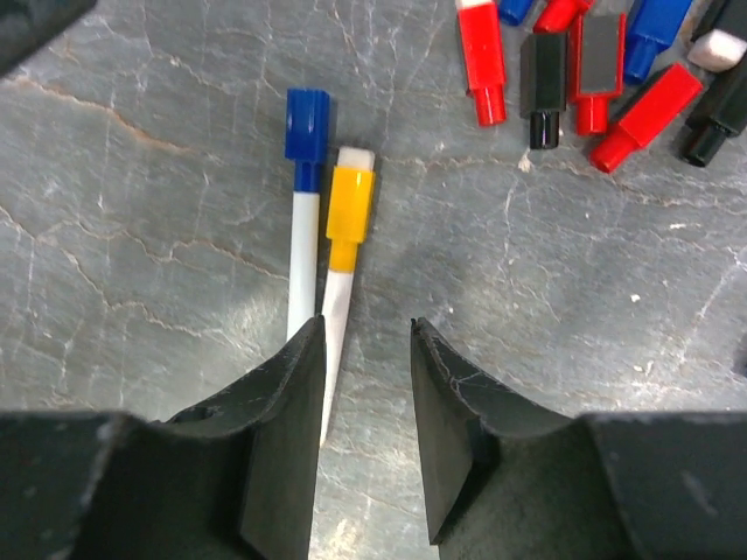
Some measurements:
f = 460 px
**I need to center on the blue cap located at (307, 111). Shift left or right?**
left

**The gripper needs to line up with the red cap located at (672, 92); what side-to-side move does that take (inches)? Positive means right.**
3.6

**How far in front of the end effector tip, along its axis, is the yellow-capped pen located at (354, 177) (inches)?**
1.5

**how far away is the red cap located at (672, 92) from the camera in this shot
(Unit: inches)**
5.2

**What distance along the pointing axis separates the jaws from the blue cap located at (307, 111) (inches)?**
2.1

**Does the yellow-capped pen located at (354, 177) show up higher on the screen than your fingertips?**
yes

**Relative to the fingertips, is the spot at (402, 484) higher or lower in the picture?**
lower

